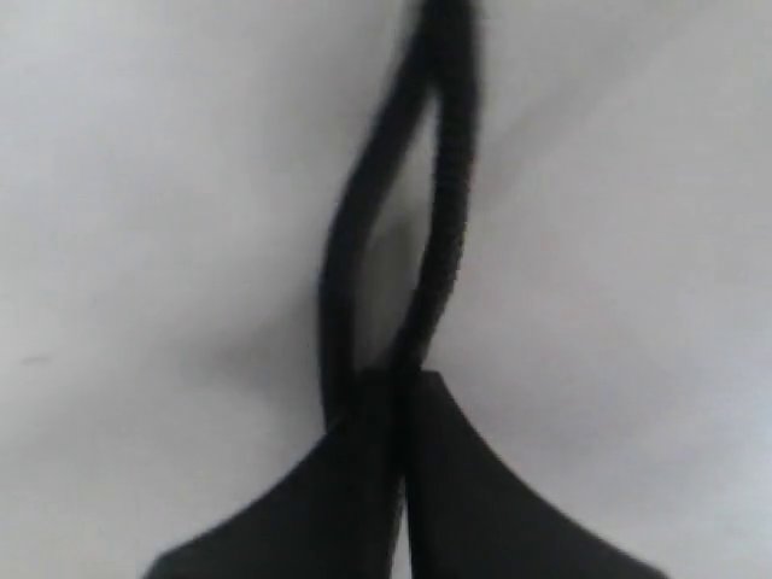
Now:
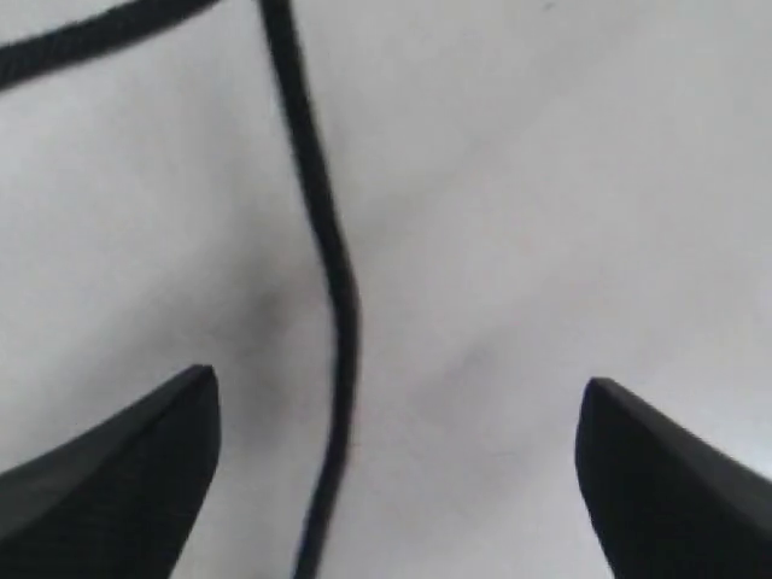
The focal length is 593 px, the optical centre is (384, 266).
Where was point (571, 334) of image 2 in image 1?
out of view
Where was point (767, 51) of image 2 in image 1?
out of view
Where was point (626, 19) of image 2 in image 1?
out of view
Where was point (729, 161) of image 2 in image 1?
out of view
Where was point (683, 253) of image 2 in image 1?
out of view
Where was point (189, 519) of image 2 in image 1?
on the gripper
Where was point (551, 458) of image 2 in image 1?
out of view
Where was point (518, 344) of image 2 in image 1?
out of view
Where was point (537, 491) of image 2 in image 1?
out of view
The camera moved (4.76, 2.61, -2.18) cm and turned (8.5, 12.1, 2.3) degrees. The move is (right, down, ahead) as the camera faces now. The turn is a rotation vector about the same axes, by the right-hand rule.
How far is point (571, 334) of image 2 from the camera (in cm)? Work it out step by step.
In image 1: out of view, so can't triangulate
Estimated depth ~ 18.4 cm
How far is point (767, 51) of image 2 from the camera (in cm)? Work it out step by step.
In image 1: out of view, so can't triangulate
Estimated depth ~ 17.2 cm
